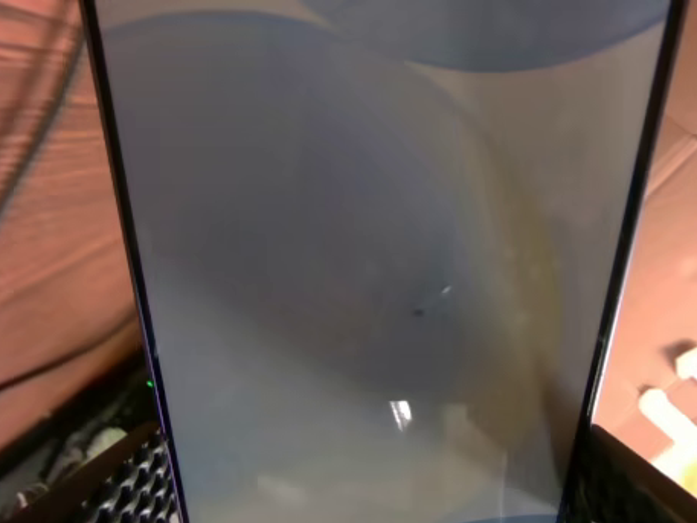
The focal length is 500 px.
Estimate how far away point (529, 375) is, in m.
0.080
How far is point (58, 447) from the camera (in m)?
0.398
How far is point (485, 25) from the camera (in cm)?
6.3
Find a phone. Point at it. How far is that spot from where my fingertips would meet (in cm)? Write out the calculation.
Where the fingertips would meet: pixel (351, 451), depth ≈ 9.5 cm
Phone: pixel (380, 153), depth ≈ 6.9 cm
Ahead = object depth − fingertip depth = 6.9 − 9.5 = -2.6 cm
Right of the fingertips ≈ 0.4 cm
Down from the fingertips ≈ -5.1 cm
Straight-line distance = √(ahead² + right² + down²) = √((-2.6)² + 0.4² + (-5.1)²) = 5.7 cm
